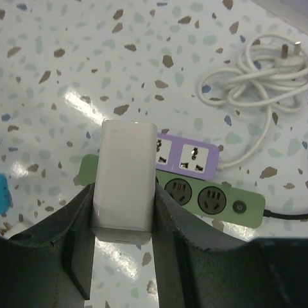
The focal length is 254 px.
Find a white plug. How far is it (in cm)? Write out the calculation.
Position in the image: (124, 170)
Edges: (96, 179), (154, 184)
Span in pixels = √((154 - 96)² + (184 - 179)²) = 58 px
True span ≈ 2.9 cm
Distance = focal length · true span / span in pixels = 254 · 2.9 / 58 = 12.7 cm
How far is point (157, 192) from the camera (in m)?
0.12
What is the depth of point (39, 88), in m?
0.40
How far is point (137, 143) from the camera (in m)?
0.13
